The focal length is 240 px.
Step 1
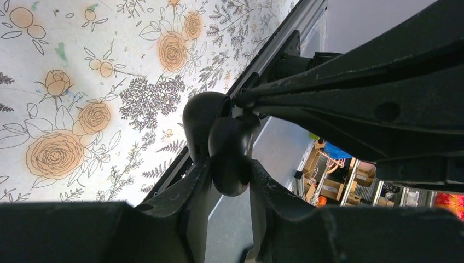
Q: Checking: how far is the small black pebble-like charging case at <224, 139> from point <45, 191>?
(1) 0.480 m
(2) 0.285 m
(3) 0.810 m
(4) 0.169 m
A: 4
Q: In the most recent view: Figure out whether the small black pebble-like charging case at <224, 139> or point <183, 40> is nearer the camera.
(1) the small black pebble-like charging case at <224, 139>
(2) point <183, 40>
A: 1
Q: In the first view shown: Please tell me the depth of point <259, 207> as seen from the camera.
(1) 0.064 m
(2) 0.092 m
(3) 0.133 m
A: 2
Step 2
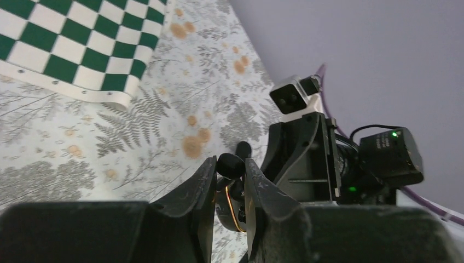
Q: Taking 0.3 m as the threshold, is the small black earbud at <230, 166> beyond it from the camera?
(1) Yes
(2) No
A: 2
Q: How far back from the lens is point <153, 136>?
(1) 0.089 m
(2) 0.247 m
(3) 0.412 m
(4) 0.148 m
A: 3
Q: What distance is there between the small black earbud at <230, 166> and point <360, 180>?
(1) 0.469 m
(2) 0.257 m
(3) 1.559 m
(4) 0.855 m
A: 2
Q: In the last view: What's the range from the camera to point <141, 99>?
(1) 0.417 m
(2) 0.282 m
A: 1
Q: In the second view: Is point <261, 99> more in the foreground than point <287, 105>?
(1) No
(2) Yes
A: 1
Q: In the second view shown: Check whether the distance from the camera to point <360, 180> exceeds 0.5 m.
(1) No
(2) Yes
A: 1
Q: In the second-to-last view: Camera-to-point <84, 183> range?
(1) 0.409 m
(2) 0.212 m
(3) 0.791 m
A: 2
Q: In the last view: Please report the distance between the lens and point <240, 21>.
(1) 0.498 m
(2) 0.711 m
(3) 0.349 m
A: 2
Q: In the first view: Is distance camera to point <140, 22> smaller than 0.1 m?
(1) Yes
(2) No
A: 2
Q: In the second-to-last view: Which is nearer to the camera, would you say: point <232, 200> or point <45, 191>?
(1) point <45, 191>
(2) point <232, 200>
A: 1
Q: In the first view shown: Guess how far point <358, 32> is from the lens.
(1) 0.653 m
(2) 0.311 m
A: 1
